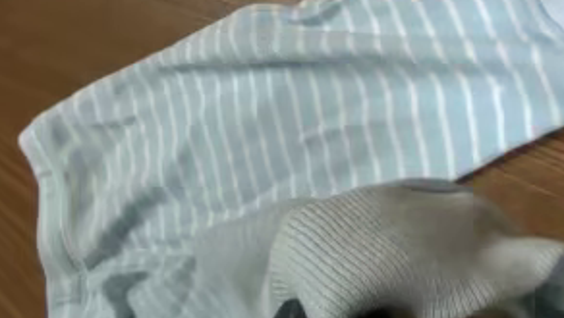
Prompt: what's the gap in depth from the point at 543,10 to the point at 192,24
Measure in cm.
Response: 9.6

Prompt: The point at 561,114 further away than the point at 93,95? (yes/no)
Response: no

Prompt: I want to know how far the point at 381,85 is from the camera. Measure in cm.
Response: 23.0

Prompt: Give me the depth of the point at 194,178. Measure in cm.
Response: 28.3

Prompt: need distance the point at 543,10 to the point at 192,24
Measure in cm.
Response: 15.9

